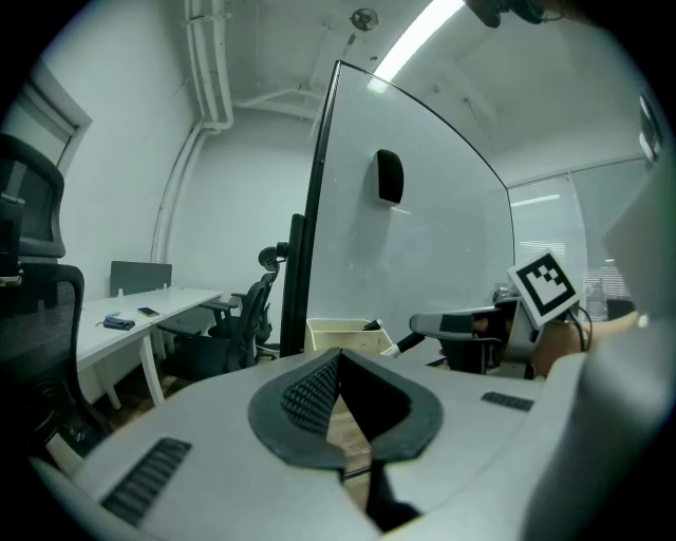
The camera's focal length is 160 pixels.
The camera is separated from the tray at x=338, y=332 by 9.1 in.
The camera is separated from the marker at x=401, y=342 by 7.9 in.
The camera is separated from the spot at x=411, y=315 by 13.1 in.
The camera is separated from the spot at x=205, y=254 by 61.4 in.
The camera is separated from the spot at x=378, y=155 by 10.7 in.
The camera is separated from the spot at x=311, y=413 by 2.6 in.
